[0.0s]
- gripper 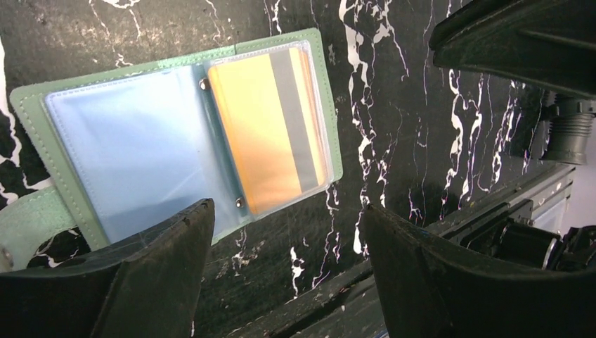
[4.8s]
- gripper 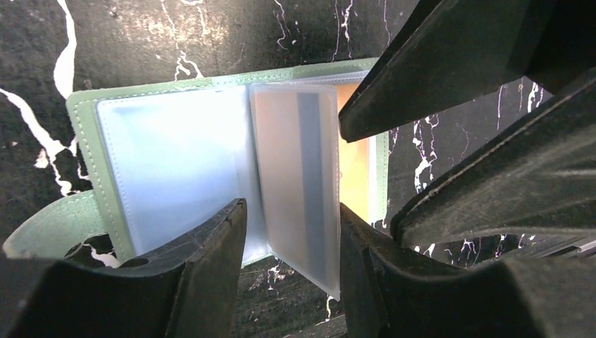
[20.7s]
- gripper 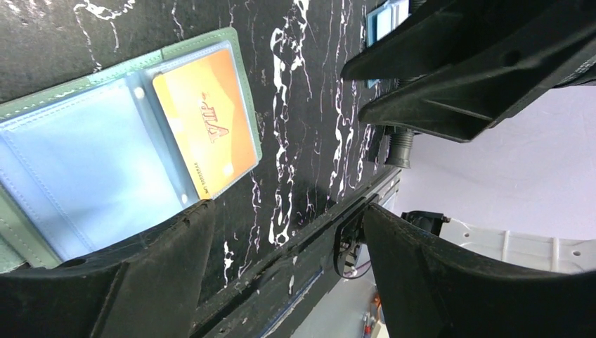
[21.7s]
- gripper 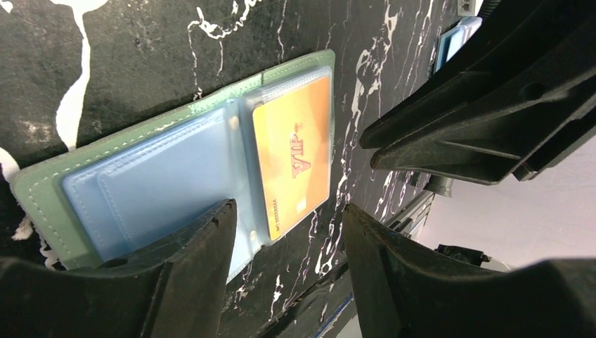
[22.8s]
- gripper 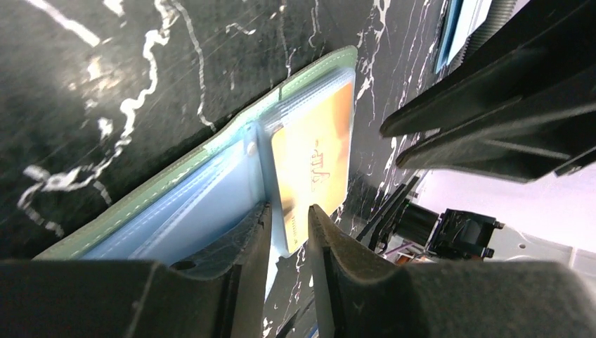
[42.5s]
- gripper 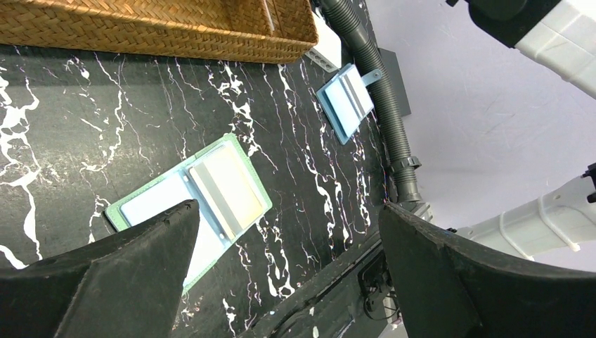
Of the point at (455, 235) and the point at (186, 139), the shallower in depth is the point at (455, 235).
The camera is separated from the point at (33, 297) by 0.055 m.
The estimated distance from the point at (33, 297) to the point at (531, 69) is 0.791 m.
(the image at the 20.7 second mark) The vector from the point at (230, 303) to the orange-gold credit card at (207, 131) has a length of 0.171 m.
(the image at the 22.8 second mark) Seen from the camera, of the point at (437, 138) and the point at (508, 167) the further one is the point at (508, 167).
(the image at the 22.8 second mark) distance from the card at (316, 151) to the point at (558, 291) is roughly 0.120 m
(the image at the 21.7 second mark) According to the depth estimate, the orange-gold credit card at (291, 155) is 0.165 m from the camera.
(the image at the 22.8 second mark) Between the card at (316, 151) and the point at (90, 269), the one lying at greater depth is the card at (316, 151).
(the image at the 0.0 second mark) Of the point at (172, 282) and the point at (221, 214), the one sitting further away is the point at (221, 214).
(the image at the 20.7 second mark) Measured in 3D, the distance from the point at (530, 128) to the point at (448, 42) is 0.587 m.
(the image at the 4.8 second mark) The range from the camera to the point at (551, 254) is 0.357 m.
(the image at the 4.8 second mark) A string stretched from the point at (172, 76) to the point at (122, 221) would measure 0.071 m.
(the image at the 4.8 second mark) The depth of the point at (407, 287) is 0.053 m.
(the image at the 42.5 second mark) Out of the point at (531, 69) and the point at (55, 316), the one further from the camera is the point at (531, 69).
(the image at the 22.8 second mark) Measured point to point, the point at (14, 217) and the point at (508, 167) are 0.202 m apart.
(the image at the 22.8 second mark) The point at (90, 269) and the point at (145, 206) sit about 0.061 m from each other.
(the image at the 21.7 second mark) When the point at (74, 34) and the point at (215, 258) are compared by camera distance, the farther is the point at (215, 258).
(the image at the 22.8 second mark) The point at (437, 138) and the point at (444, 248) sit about 0.372 m from each other.
